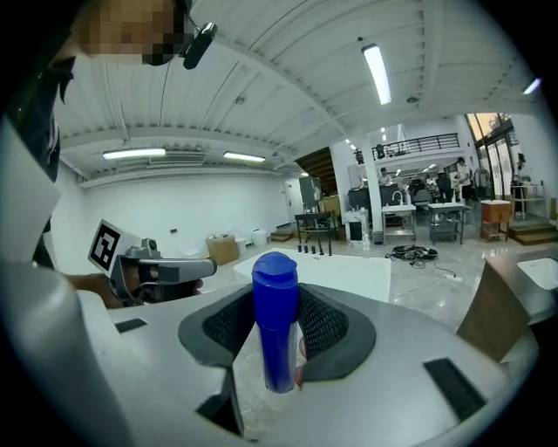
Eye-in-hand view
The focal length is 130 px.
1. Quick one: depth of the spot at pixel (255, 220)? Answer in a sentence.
The estimated depth of the spot at pixel (255, 220) from the camera is 482.7 centimeters.
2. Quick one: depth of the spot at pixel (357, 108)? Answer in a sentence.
The estimated depth of the spot at pixel (357, 108) from the camera is 185.3 centimeters.
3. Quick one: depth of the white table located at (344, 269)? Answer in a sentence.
The estimated depth of the white table located at (344, 269) from the camera is 100.6 centimeters.
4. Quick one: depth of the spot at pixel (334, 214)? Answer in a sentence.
The estimated depth of the spot at pixel (334, 214) from the camera is 346.3 centimeters.
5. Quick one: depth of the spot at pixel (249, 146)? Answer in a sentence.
The estimated depth of the spot at pixel (249, 146) from the camera is 280.8 centimeters.
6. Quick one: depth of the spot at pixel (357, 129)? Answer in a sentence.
The estimated depth of the spot at pixel (357, 129) from the camera is 253.7 centimeters.
